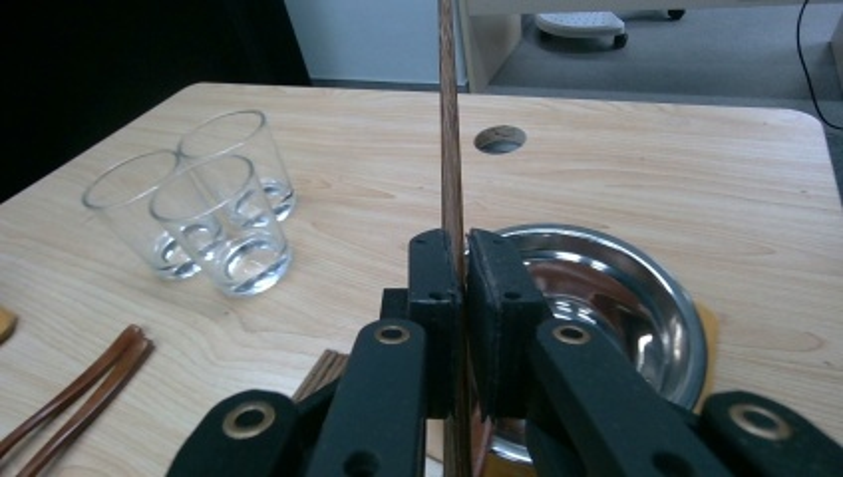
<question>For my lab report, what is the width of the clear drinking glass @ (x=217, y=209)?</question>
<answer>6.3 cm</answer>
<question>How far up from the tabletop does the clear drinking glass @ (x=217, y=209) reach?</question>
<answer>8.3 cm</answer>
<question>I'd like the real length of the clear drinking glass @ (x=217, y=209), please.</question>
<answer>10.7 cm</answer>
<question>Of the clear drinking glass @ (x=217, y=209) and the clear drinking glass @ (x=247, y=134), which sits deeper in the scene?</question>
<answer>the clear drinking glass @ (x=247, y=134)</answer>
